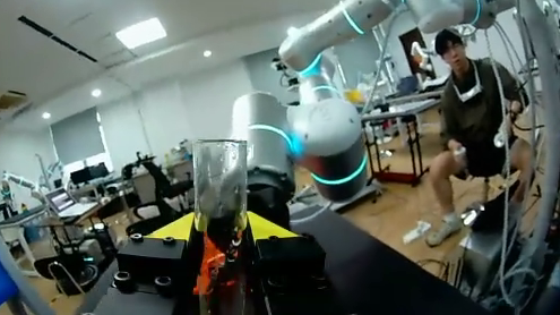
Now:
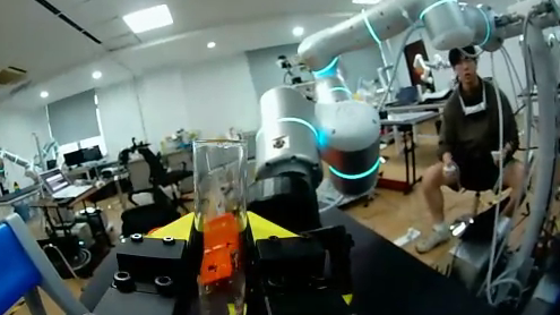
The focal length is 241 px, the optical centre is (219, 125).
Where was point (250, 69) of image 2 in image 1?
[249, 74]
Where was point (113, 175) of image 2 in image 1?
[118, 190]
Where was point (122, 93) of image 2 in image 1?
[124, 109]
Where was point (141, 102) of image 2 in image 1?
[143, 116]
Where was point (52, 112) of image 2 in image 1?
[56, 132]
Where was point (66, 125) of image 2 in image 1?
[70, 144]
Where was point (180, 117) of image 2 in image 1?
[182, 128]
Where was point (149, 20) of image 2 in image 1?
[143, 35]
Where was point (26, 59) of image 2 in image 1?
[24, 82]
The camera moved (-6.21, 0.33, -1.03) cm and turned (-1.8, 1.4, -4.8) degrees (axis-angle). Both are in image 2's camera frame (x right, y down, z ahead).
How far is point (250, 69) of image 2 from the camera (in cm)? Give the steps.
Match in image 1: (249, 74)
Lens distortion: small
Corrected for the turn = (249, 74) rotated by (1.8, -1.4, 4.8) degrees = (248, 69)
Parallax in x = 248 - 250 = -2 px, too small to triangulate
Depth: about 528.0 cm
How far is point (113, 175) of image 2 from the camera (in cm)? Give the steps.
Match in image 1: (118, 190)
Lens distortion: too large to triangulate
Depth: about 230.5 cm
